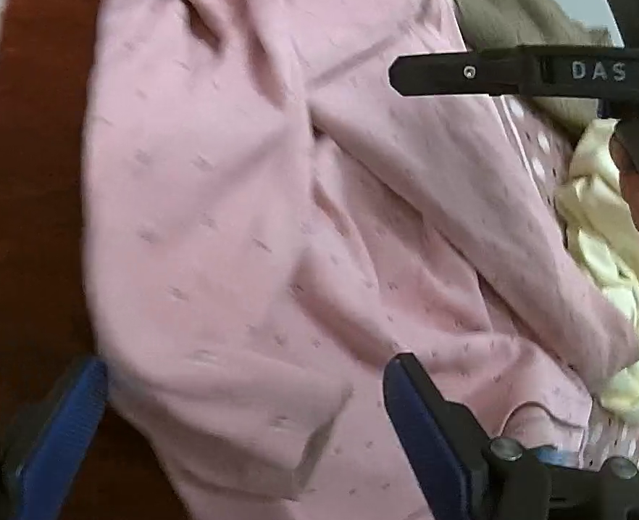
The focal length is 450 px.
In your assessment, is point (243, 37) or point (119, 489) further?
point (243, 37)

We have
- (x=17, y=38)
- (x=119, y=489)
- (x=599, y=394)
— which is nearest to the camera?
(x=119, y=489)

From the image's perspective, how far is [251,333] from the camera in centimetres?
17.3

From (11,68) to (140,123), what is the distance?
0.080 metres

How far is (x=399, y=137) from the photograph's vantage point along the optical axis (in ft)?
0.828

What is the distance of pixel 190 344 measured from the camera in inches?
6.05

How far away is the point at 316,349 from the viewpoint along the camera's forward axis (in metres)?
0.193

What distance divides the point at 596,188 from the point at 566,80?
9.85 inches

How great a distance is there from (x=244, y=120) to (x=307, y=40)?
3.17 inches

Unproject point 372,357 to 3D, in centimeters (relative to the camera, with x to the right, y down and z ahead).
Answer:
(2.6, 4.6, 20.7)

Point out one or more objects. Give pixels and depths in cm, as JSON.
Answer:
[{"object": "pink dotted garment", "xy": [249, 187], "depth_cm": 19.4}]

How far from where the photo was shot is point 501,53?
0.481 feet

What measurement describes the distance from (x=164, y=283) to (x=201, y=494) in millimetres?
84

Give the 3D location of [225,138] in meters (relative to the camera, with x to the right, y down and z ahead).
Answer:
(-0.042, -0.056, 0.196)

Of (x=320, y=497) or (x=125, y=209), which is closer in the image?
(x=125, y=209)

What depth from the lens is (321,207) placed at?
21.5 centimetres

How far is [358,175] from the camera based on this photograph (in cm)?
23.9

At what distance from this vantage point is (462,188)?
0.269m
